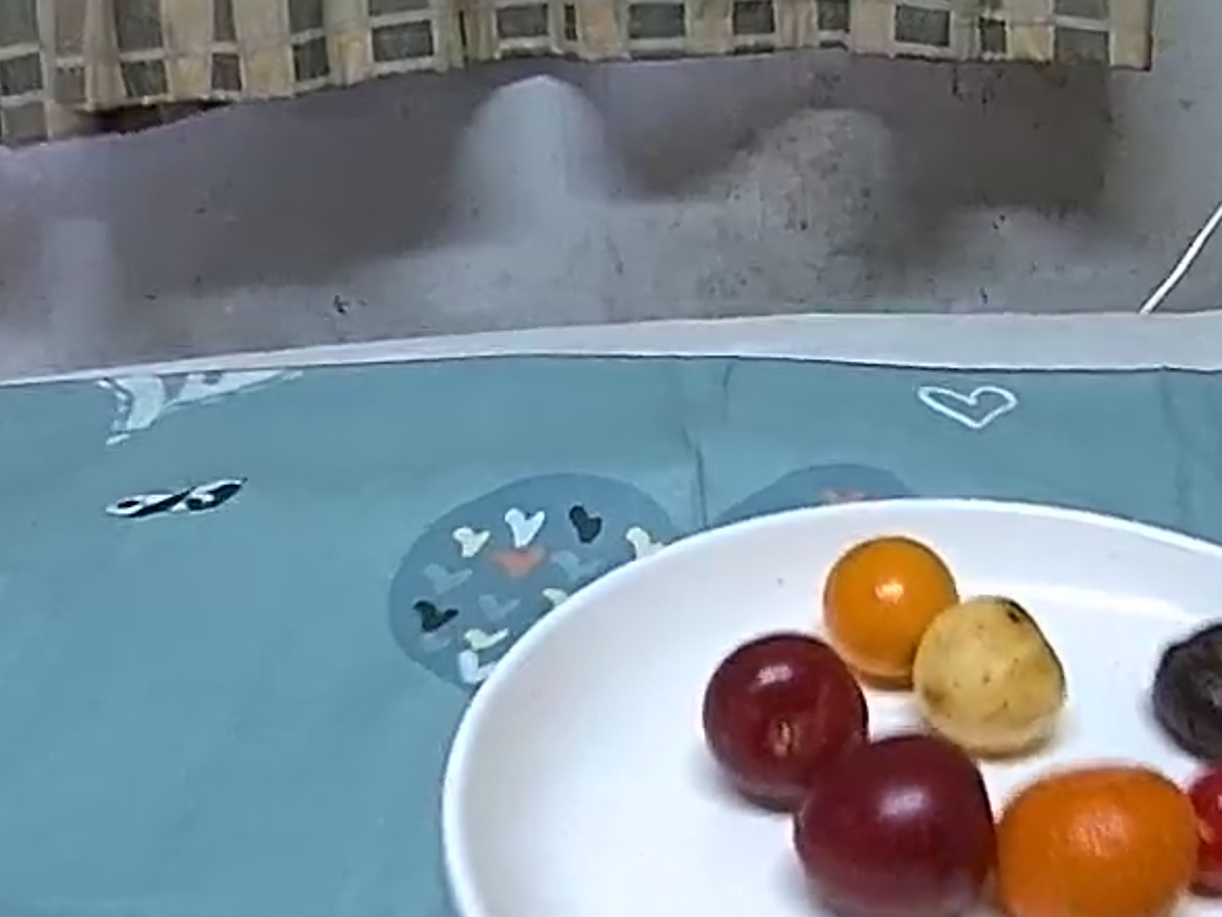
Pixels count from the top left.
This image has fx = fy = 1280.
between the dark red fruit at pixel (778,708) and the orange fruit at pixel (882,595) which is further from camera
the orange fruit
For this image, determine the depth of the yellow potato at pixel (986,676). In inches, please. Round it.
12 inches
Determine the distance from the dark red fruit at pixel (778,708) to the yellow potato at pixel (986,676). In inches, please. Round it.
2 inches
